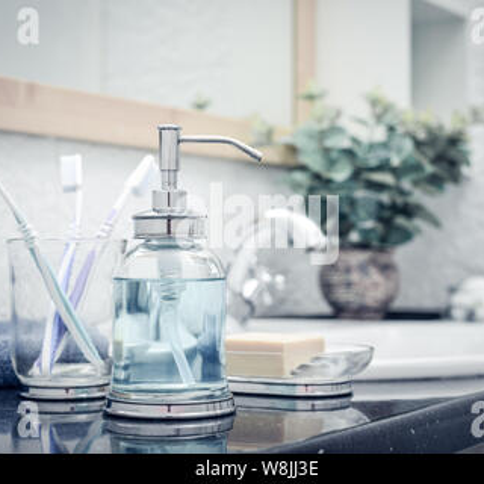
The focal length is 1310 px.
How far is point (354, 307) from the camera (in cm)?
152.4
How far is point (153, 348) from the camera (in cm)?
82.6
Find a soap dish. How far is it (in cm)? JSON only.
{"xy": [313, 374], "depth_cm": 94.0}
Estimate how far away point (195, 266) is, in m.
0.834
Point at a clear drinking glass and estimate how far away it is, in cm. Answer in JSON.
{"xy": [46, 327], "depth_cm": 90.3}
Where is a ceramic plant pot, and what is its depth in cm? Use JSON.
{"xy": [360, 283], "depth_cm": 152.2}
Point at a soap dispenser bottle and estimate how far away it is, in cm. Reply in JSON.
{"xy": [170, 306], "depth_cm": 82.7}
